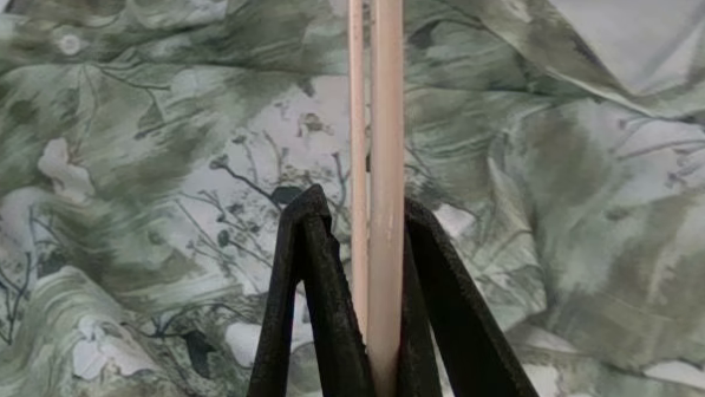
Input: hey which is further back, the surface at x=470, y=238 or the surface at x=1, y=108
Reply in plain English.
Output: Between the surface at x=470, y=238 and the surface at x=1, y=108, the object deeper in the scene is the surface at x=1, y=108.
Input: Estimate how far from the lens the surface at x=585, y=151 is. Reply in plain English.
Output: From where the picture was taken, the surface at x=585, y=151 is about 296 mm away.
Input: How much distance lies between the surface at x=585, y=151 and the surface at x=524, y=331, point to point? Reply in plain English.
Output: The surface at x=585, y=151 and the surface at x=524, y=331 sit about 72 mm from each other.
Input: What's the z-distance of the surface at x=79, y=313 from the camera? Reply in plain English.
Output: The camera's distance to the surface at x=79, y=313 comes out to 324 mm.
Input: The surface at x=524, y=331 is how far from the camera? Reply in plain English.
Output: The surface at x=524, y=331 sits 293 mm from the camera.
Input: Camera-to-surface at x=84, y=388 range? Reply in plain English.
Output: The surface at x=84, y=388 is at a depth of 293 mm.
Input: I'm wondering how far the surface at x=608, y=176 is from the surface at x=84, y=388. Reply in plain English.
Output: Straight-line distance, the surface at x=84, y=388 to the surface at x=608, y=176: 218 mm.
